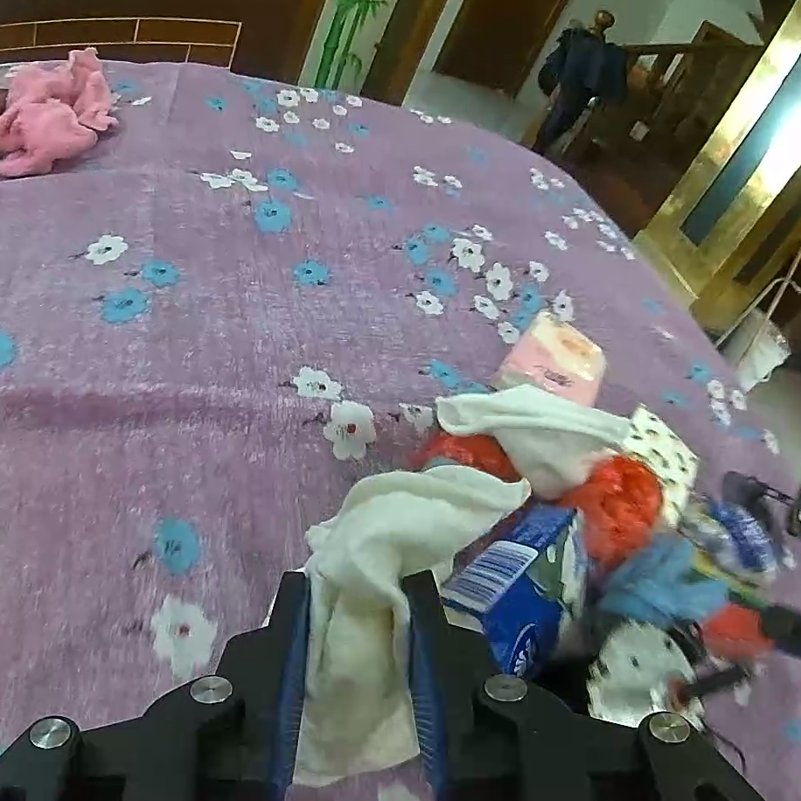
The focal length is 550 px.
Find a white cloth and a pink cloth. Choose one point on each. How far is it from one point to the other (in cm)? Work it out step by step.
White cloth: pixel (549, 437), depth ~ 19.6 cm
Pink cloth: pixel (53, 117), depth ~ 26.6 cm
Difference in the image plane ~ 34.1 cm
Depth difference = 26.6 - 19.6 = 7.0 cm
Distance = sqrt(difference in the image plane**2 + depth difference**2) = sqrt(34.1**2 + 7.0**2) = 34.8 cm
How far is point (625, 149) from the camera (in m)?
2.958
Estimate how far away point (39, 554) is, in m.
0.151
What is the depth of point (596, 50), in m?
2.286
